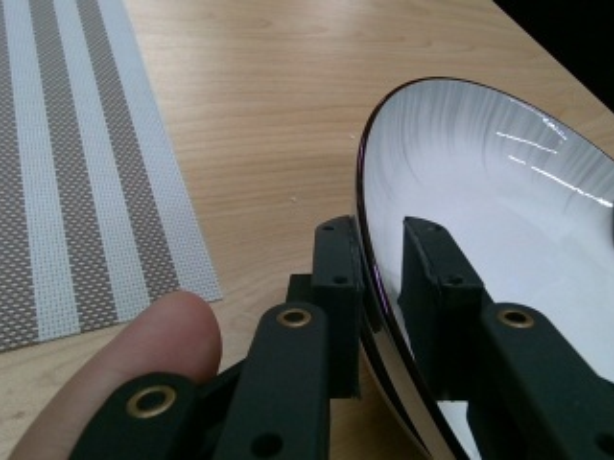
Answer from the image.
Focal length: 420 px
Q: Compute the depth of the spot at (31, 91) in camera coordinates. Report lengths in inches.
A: 7.9 in
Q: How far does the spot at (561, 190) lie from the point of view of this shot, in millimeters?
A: 192 mm
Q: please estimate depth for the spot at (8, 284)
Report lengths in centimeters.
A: 14.7 cm
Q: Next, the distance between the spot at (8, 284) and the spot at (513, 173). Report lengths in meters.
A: 0.207 m
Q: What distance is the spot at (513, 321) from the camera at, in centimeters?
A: 6.6 cm
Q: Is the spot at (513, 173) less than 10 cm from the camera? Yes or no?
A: no
